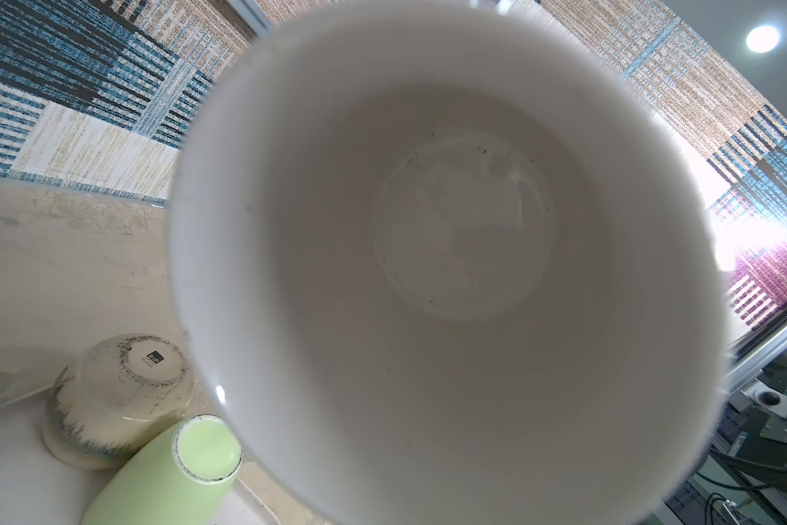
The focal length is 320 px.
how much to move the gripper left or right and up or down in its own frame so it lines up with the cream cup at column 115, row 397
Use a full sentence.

It's 0.228 m to the left and 0.113 m down in the gripper's frame.

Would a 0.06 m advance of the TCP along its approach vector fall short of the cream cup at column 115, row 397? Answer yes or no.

Yes.

